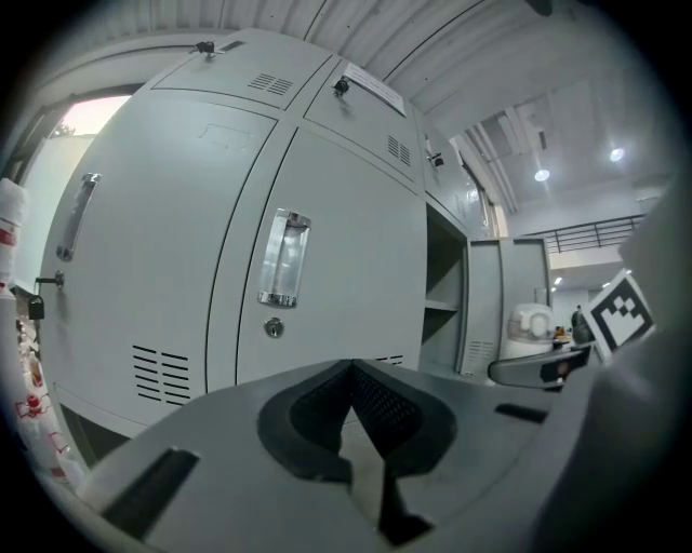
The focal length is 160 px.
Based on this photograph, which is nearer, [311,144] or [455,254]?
[311,144]

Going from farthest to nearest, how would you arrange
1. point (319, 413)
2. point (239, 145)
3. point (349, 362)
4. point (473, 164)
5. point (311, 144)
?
point (473, 164) → point (311, 144) → point (239, 145) → point (349, 362) → point (319, 413)

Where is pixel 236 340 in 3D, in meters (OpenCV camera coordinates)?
(-0.112, 0.063, 0.140)

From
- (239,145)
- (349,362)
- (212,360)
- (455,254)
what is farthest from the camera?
(455,254)

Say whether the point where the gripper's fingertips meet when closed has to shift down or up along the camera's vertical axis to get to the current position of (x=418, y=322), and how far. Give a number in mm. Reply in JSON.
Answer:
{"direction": "down", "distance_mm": 27}

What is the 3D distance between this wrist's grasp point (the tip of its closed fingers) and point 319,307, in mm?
91

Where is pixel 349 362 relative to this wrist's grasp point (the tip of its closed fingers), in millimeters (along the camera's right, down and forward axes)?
(-7, 2, -9)

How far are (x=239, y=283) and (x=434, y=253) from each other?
2.114 ft

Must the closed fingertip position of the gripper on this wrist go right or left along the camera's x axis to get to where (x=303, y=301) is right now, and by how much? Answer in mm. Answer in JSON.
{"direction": "left", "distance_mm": 58}

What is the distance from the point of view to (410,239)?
0.930ft

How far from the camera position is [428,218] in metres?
0.37

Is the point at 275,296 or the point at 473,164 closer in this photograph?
the point at 275,296

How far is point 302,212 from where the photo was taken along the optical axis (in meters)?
0.18

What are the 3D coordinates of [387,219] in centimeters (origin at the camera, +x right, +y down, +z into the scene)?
(6.5, -9.7, 25.7)

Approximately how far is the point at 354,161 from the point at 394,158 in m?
0.12

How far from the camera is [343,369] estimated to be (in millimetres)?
94

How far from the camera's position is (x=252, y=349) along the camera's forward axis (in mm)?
147

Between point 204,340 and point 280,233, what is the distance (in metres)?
0.14

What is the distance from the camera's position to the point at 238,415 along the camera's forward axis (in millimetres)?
43

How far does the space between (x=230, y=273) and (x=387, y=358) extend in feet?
0.79

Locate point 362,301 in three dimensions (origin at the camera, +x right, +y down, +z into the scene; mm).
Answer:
(20, 32, 220)

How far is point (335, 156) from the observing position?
0.21 metres

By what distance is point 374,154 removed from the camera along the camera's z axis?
25.8cm

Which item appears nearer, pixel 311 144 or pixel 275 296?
pixel 275 296

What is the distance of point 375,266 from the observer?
236mm

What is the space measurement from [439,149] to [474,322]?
57.7 cm

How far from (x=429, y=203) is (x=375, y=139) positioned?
0.18m
